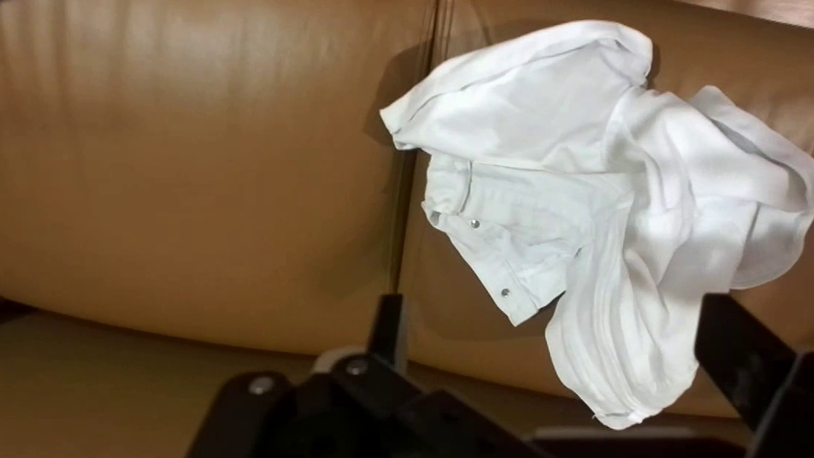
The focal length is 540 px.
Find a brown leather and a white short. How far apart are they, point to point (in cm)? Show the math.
Brown leather: pixel (201, 180), depth ≈ 59.2 cm
White short: pixel (641, 171), depth ≈ 37.7 cm
Difference across the image ≈ 40.8 cm
Depth difference = 59.2 − 37.7 = 21.5 cm
Distance = √(difference across the image² + depth difference²) = √(40.8² + 21.5²) = 46.1 cm
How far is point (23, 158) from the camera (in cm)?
58.6
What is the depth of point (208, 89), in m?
0.545
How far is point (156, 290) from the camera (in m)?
0.682
